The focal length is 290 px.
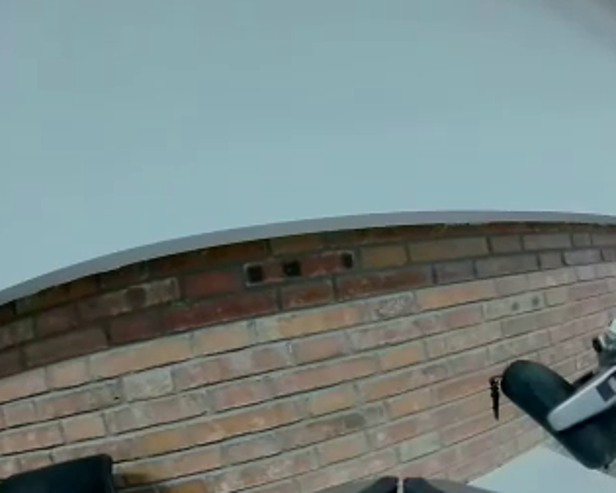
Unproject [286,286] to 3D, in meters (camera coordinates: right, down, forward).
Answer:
(-0.046, 0.082, 0.628)

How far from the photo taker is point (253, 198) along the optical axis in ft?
1.684

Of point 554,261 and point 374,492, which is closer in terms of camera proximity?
point 374,492

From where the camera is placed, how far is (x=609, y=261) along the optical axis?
0.759 m

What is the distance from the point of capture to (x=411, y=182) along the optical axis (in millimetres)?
552

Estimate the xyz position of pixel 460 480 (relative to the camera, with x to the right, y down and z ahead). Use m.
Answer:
(0.374, 0.594, 0.530)

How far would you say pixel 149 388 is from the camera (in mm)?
555

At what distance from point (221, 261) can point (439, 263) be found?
0.490 meters

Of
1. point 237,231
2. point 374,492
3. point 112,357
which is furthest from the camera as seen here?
point 112,357

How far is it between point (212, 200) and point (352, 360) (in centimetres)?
41.3

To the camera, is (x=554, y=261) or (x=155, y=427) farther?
(x=554, y=261)

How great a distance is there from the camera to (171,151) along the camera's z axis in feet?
1.711

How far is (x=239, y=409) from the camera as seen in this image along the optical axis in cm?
55.7

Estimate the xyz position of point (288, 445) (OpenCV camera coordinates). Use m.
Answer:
(-0.061, 0.409, 0.540)

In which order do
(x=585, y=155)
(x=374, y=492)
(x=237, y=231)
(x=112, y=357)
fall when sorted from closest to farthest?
(x=374, y=492) < (x=237, y=231) < (x=112, y=357) < (x=585, y=155)

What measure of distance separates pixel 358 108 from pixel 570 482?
99.6cm

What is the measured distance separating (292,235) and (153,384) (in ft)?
1.380

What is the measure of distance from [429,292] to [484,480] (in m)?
0.546

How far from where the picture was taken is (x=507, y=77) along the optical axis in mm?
668

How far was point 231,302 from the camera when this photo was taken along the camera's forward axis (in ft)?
2.004

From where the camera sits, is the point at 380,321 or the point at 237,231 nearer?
the point at 237,231

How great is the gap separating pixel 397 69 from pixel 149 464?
3.226 ft

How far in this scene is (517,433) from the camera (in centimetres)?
57.3
